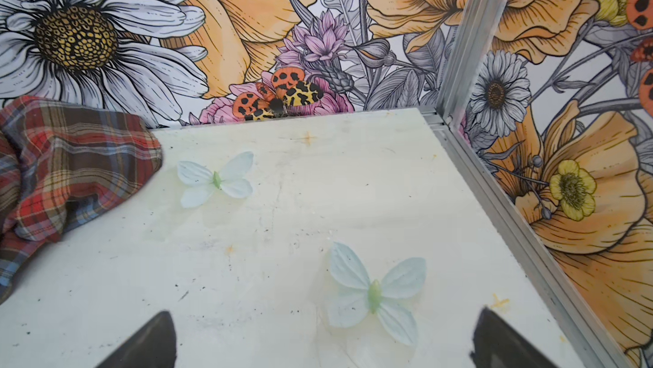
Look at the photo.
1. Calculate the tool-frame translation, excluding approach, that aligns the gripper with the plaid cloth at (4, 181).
13.6 in left and 3.4 in down
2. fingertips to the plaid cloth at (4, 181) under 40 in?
Yes
